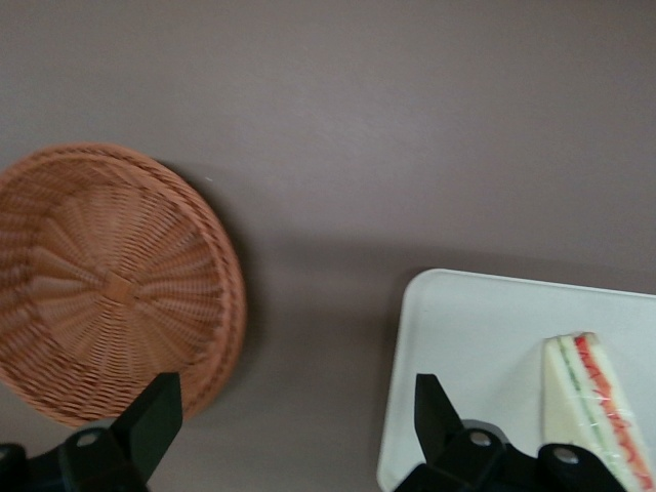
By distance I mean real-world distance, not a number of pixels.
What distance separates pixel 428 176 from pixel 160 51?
0.29 meters

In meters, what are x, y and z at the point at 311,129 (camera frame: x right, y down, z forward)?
(-0.019, -0.120, 0.390)

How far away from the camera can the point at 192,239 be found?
0.40 meters

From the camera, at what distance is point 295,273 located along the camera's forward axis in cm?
41.4

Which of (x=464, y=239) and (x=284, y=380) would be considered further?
(x=284, y=380)

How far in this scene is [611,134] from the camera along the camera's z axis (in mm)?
366

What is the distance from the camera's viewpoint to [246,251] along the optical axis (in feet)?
1.36

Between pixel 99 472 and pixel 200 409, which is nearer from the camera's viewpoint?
pixel 99 472

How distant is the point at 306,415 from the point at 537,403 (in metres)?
0.24

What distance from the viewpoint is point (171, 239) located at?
0.41 m

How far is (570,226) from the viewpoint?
0.38 m

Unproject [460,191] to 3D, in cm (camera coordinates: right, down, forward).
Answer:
(12.7, -5.9, 38.7)

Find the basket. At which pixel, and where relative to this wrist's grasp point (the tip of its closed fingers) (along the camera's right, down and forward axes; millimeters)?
(113,282), offset (-219, -19, 257)

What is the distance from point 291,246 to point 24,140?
306mm

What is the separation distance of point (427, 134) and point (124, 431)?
34.9cm

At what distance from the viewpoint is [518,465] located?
10.0 centimetres

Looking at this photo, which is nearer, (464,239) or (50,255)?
(464,239)

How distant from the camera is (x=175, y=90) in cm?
39.5
